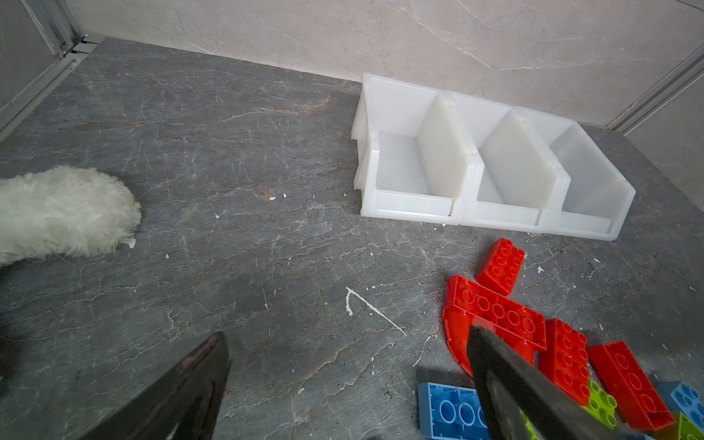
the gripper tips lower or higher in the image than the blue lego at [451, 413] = higher
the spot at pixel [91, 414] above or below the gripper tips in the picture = below
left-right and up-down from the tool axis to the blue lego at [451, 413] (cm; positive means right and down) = [+7.7, +12.7]
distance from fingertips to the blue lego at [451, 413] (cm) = 15.4
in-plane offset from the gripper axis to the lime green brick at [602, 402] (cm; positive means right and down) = [+23.7, +16.8]
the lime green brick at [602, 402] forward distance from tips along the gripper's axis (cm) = 6.6
